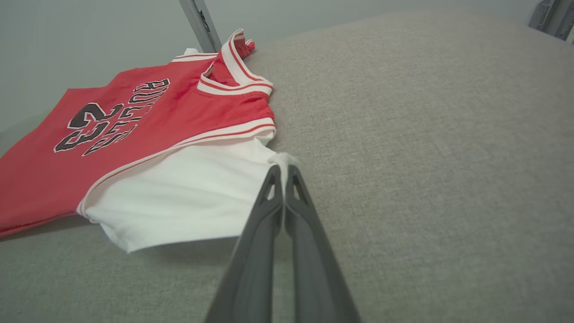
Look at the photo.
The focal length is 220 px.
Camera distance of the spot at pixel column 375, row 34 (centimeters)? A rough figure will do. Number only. 30
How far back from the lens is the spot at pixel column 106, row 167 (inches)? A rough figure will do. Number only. 8
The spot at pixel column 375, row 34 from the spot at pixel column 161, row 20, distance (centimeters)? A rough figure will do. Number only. 62
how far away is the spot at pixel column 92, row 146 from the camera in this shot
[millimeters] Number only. 233
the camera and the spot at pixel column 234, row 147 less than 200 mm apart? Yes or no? yes
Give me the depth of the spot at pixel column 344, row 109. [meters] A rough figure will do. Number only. 0.20
